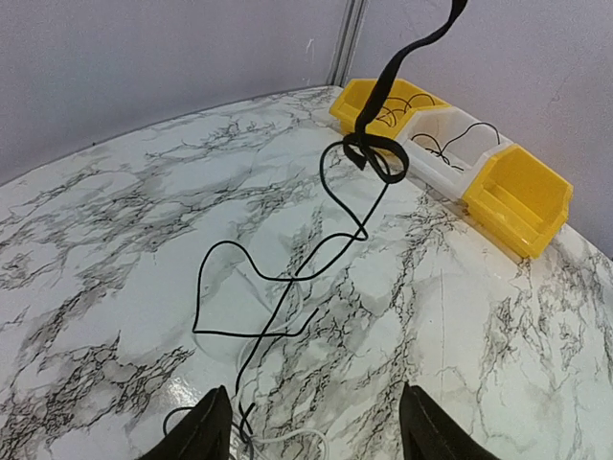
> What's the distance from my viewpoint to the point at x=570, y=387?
Maybe 22.4 cm.
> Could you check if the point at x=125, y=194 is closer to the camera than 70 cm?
Yes.
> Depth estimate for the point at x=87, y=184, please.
29.7 cm.
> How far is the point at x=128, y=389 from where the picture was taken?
Its depth is about 17.1 cm.
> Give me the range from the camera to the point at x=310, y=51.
Its depth is about 59.5 cm.
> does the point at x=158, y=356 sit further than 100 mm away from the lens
Yes.
